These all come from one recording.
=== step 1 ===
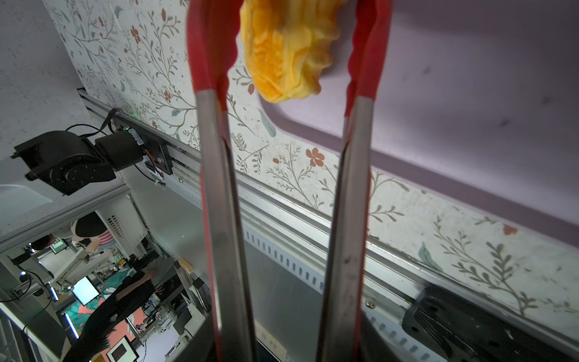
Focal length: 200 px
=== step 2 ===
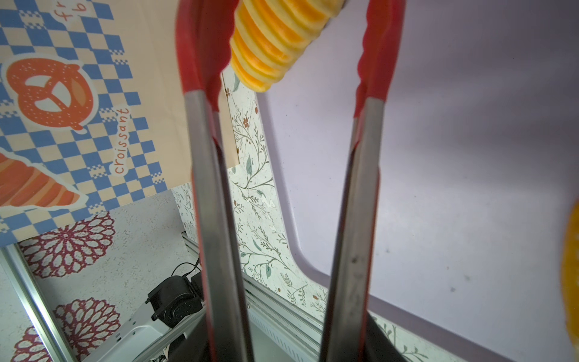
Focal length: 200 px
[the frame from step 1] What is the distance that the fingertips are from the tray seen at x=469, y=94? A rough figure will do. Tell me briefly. Close to 5 inches.
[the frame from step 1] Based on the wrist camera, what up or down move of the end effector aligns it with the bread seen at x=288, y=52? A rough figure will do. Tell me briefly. Nudge it 4 inches up.
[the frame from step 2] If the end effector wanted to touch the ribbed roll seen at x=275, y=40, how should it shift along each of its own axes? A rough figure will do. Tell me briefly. Looks like 0 inches to the left, 4 inches up and 4 inches forward.
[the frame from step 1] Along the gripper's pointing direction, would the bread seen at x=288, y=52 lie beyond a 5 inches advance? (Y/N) N
